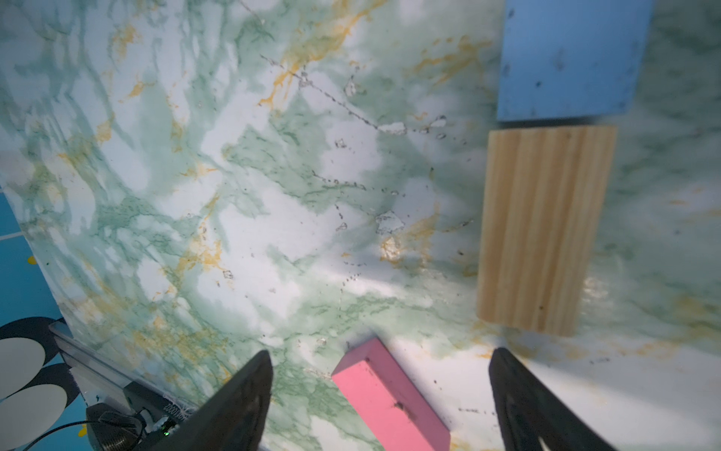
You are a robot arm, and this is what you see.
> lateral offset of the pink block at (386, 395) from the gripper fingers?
right: 0.2 inches
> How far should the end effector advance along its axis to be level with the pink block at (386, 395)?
0.3 inches
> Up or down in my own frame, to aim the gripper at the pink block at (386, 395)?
down
